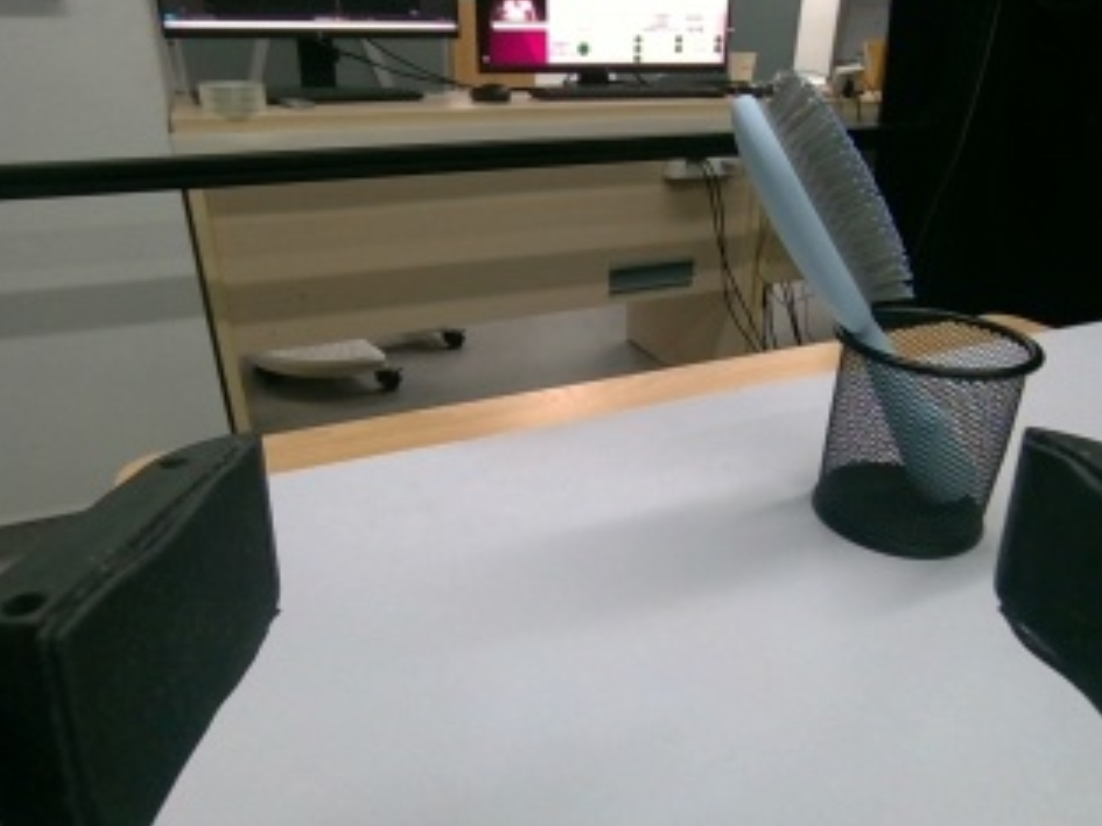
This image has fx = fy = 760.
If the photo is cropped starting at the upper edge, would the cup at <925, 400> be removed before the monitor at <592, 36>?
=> no
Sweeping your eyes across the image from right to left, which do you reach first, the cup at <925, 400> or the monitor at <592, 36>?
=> the cup
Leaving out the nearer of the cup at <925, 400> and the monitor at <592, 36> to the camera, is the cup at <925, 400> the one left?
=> no
